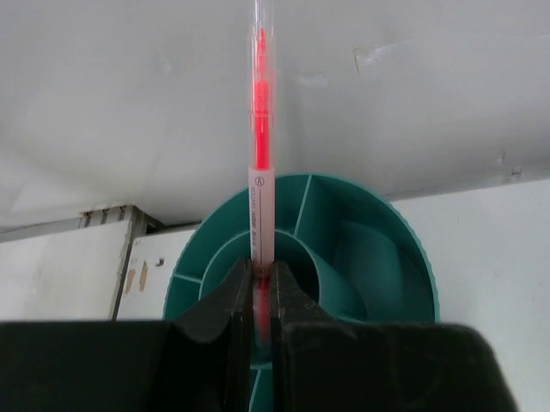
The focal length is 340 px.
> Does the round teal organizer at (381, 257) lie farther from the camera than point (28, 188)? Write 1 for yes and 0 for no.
0
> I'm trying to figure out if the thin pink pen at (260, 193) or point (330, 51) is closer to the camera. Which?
That would be the thin pink pen at (260, 193).
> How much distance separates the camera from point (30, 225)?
Roughly 47.8 centimetres.
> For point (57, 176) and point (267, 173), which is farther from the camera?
Point (57, 176) is farther.
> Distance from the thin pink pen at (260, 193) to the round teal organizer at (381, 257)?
The distance is about 13.9 centimetres.
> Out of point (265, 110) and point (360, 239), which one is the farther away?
Point (360, 239) is the more distant one.
